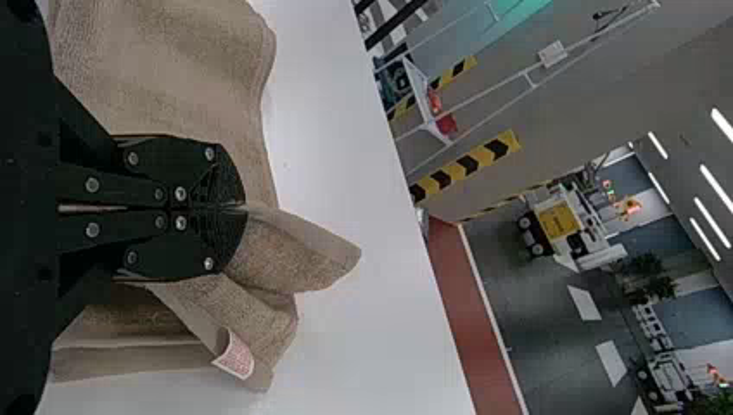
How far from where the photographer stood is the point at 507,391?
263.8cm

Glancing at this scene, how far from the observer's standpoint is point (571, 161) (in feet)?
8.093

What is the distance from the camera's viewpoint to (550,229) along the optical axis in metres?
4.606

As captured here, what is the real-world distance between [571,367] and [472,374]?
242.1 cm

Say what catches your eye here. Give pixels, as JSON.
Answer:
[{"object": "small white tag", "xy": [234, 355]}]

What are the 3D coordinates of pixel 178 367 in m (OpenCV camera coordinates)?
(-0.117, 0.098, 0.225)

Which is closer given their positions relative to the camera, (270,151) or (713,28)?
(270,151)

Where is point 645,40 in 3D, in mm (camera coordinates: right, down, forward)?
(1304, -789, 1773)

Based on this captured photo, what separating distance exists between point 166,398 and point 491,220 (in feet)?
14.099

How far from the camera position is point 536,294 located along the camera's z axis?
4340 millimetres

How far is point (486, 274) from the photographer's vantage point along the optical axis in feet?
10.981

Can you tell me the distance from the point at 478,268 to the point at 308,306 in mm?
3120

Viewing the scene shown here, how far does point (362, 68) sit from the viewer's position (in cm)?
67.2

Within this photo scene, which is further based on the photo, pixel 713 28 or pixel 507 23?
pixel 507 23

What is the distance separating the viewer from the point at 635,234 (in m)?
9.594

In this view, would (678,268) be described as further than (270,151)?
Yes

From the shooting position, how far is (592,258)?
7.664 metres

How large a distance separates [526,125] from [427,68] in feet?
2.659
